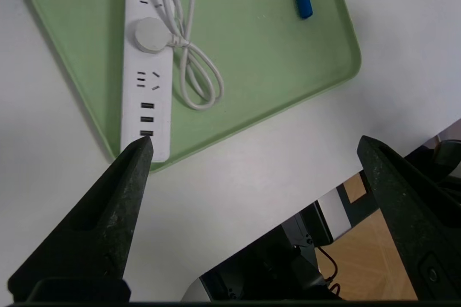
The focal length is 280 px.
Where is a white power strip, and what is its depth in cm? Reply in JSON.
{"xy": [146, 105], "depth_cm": 28.1}
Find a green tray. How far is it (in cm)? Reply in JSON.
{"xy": [283, 56], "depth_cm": 37.7}
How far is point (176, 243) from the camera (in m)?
0.33
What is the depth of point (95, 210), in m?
0.08
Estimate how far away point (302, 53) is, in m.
0.39
